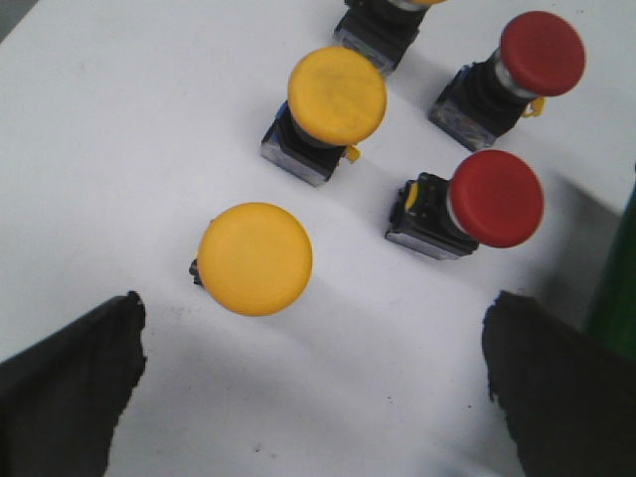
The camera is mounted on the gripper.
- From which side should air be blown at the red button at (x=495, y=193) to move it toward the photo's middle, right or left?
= right
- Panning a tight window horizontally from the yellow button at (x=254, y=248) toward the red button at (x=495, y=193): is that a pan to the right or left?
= right
